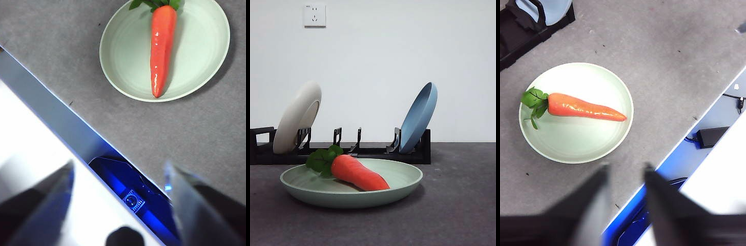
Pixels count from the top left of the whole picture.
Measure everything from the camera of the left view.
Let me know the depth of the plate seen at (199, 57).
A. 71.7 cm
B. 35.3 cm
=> B
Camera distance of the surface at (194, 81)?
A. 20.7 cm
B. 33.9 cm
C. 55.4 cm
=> B
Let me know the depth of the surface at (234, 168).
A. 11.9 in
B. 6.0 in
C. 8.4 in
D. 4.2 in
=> A
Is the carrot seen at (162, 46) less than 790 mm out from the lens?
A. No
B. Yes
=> B
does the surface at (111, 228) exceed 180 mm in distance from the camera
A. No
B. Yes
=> B
